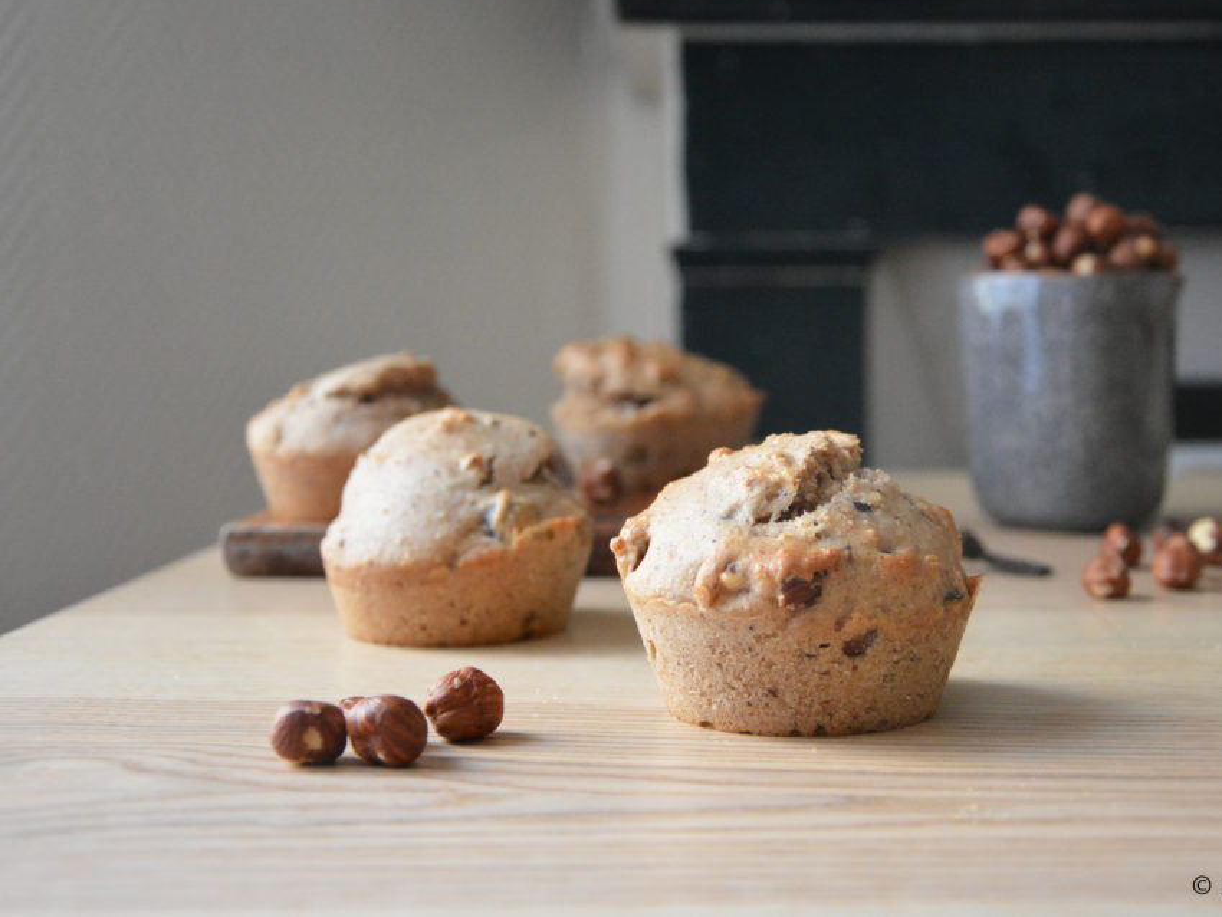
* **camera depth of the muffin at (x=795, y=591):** 43.1 centimetres
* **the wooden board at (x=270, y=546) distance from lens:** 61.4 centimetres
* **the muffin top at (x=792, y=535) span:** 7.0 centimetres
